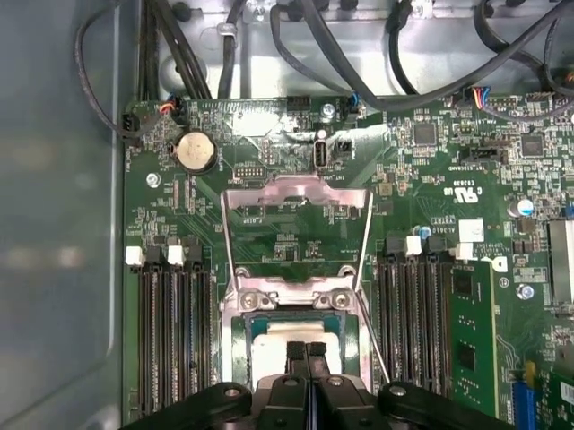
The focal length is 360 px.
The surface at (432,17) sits 8in from the camera.
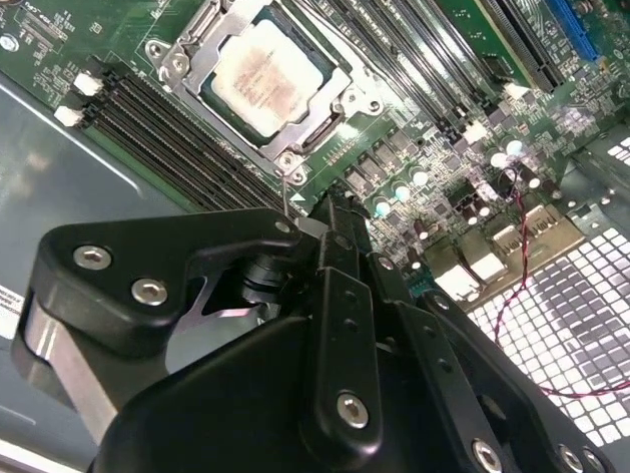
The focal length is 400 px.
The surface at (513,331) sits 8in from the camera.
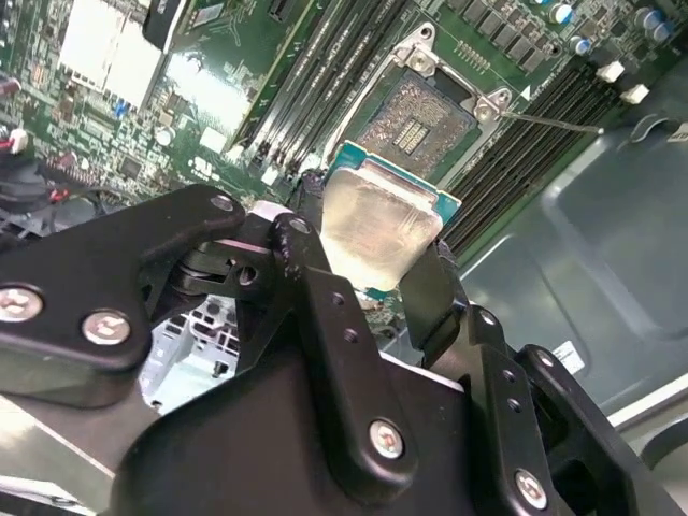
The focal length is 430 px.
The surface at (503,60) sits 9in from the camera.
